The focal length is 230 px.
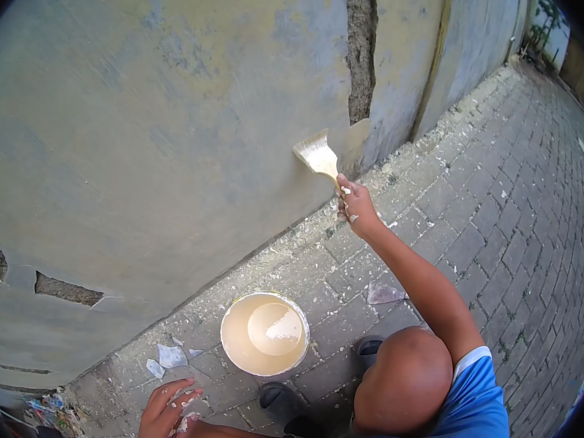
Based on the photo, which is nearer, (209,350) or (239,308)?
(209,350)

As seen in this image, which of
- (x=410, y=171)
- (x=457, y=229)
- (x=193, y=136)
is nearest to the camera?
(x=193, y=136)

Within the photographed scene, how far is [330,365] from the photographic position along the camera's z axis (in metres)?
0.546

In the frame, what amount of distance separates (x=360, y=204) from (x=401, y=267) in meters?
0.147

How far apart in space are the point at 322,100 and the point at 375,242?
0.920ft

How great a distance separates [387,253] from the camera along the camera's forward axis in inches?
15.28

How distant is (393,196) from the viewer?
0.724m

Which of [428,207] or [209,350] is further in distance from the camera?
[428,207]

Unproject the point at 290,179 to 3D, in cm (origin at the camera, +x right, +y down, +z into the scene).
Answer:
(-0.2, -9.0, 51.0)

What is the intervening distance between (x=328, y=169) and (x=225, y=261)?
37.7 centimetres

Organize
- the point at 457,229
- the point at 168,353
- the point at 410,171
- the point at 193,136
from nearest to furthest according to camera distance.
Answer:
the point at 193,136 → the point at 168,353 → the point at 457,229 → the point at 410,171

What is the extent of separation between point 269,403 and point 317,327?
0.277m

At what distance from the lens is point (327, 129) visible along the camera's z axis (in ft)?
1.468

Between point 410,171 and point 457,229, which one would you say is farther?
point 410,171

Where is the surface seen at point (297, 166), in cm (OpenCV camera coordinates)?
(1.2, -11.4, 48.7)

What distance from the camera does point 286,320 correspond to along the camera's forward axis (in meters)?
0.610

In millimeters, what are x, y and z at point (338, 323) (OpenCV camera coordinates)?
(137, 303, 598)

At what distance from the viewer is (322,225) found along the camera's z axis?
2.363ft

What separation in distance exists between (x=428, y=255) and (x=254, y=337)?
59.7cm

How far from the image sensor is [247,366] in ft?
1.537

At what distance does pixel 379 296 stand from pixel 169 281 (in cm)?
57.7

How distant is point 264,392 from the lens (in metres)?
0.499

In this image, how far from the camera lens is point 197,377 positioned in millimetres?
551
